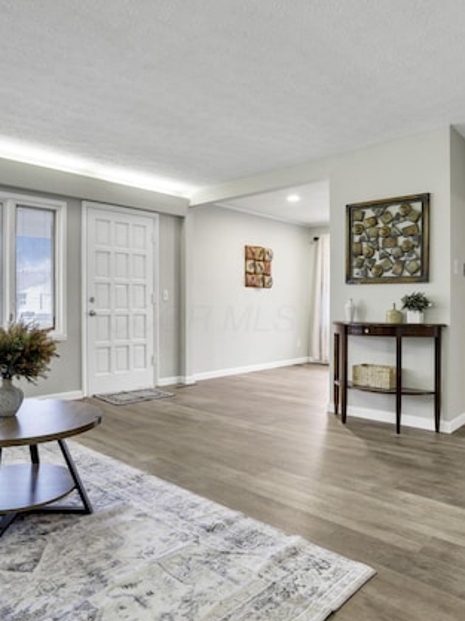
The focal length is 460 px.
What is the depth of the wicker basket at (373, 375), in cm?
395.5
